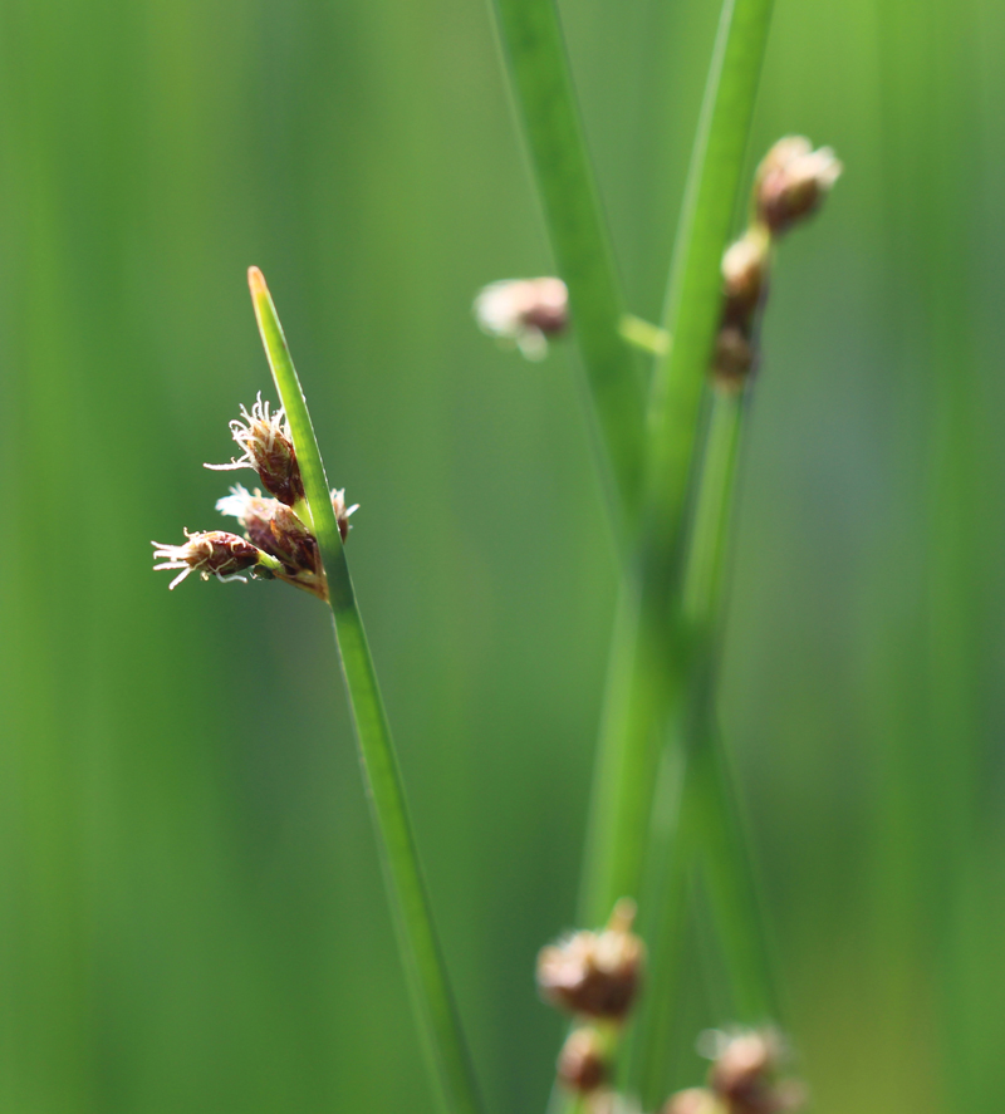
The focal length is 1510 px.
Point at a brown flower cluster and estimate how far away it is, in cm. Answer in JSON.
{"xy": [753, 251], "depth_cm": 8.9}
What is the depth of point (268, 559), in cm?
7.7
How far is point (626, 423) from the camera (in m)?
0.09
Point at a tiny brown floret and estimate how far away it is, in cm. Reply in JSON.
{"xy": [594, 968], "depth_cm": 8.6}
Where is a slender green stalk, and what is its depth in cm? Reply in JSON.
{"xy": [702, 785], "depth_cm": 9.2}
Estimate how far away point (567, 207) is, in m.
0.08
